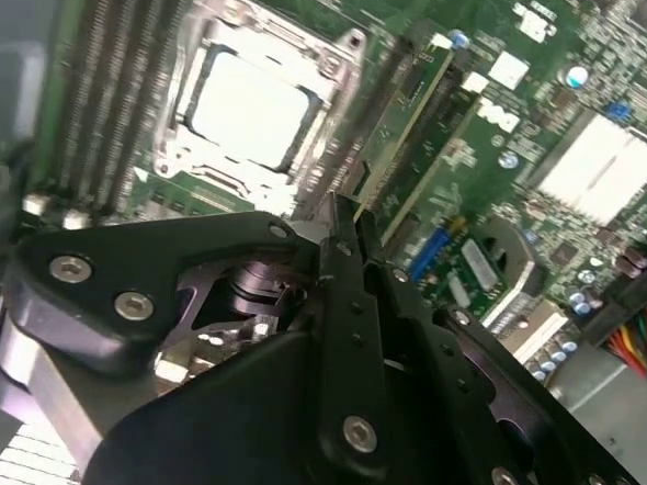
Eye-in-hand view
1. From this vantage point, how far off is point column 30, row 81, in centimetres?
about 19.3 centimetres
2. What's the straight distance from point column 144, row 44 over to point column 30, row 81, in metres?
about 0.057 metres
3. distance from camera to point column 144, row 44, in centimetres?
about 18.7 centimetres
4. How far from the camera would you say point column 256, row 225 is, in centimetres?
about 11.4 centimetres
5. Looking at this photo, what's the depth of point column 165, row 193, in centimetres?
about 22.3 centimetres
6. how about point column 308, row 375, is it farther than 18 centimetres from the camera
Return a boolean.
false
